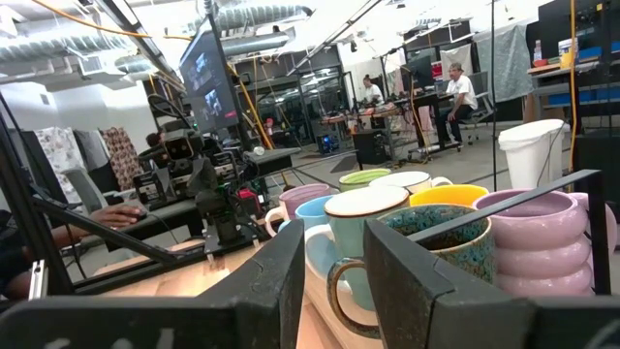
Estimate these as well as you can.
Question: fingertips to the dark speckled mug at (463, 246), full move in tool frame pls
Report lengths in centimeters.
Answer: right: 9.8 centimeters, down: 6.7 centimeters and forward: 9.3 centimeters

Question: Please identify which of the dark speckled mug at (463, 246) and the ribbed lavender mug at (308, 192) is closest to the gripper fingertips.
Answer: the dark speckled mug

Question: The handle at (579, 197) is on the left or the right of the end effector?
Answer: right

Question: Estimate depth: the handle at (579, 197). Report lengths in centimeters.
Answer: 25.6 centimeters

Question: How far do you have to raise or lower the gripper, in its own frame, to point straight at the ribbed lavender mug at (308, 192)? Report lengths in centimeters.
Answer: down: 15.6 centimeters

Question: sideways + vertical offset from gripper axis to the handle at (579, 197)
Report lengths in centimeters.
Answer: right: 21.2 centimeters and down: 5.0 centimeters

